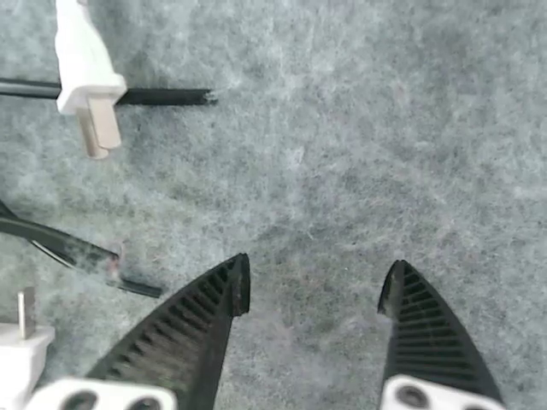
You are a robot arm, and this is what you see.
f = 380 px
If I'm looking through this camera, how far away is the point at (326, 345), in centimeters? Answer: 15.0
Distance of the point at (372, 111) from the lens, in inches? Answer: 6.0
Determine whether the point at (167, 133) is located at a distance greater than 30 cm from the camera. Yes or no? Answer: no
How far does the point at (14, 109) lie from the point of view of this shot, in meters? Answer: 0.127
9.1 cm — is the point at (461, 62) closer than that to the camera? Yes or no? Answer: no
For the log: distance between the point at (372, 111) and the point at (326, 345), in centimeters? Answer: 9.3
